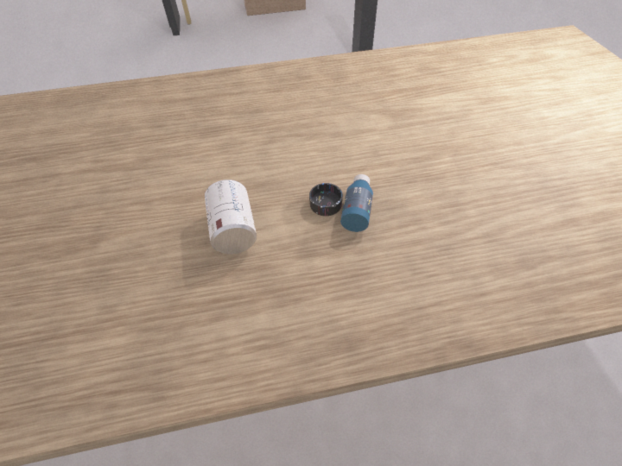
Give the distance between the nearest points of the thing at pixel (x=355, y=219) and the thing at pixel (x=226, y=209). 5.7 inches
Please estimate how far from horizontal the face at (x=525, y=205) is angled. 0°
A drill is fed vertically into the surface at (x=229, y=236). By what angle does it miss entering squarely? 90°
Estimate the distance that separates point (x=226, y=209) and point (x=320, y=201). 7.2 inches
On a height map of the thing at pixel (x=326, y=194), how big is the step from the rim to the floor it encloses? 0.7 inches
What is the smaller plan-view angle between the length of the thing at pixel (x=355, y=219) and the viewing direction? 13°
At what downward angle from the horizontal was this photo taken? 52°
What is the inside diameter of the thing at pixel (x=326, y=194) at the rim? 2.2 inches
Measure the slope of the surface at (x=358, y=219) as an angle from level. 89°
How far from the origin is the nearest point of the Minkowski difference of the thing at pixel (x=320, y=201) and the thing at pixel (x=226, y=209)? 4.2 inches
